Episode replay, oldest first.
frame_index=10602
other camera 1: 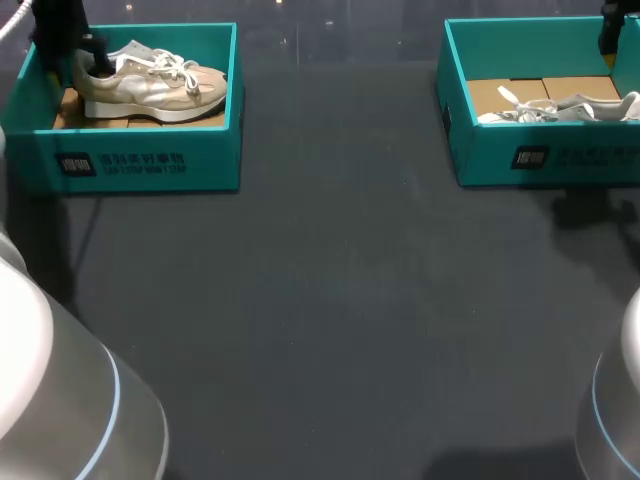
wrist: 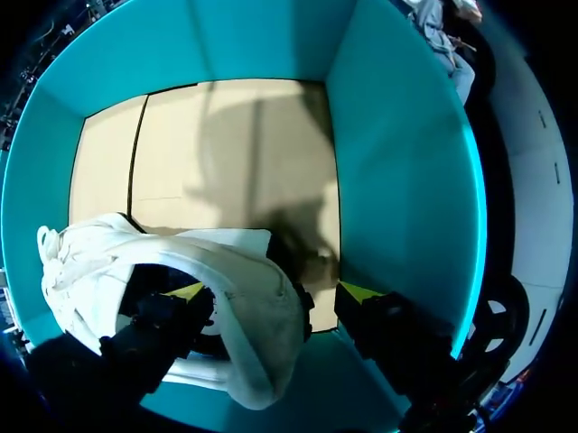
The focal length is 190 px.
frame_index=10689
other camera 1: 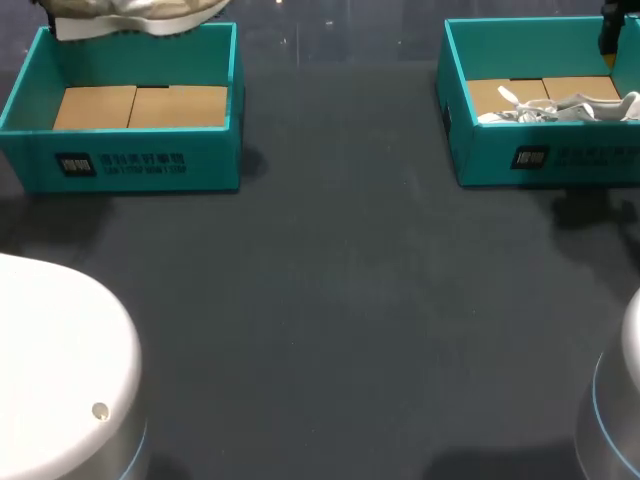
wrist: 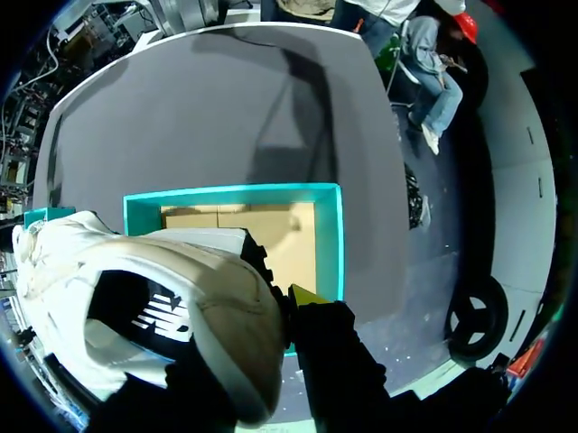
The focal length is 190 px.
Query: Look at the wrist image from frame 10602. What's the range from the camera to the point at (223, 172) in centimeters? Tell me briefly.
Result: The point at (223, 172) sits about 16.3cm away.
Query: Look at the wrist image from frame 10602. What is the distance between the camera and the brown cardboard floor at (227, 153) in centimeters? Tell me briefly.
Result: About 16.4cm.
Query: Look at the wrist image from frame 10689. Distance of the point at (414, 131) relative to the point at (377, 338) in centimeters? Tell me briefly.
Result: That's roughly 195.4cm.
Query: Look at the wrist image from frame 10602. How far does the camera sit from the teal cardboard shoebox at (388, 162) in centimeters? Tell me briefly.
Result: Approximately 9.5cm.
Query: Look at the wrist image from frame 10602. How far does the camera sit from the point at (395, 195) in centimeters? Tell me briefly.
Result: Approximately 9.2cm.
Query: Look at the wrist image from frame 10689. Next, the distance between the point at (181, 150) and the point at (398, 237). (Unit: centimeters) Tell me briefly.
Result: Close to 60.5cm.
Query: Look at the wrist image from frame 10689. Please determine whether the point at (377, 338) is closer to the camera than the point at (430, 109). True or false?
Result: false
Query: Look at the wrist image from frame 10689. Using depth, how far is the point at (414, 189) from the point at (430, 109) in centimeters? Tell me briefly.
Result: It's about 76.0cm.
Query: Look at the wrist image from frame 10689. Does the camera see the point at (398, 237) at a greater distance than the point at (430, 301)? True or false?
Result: false
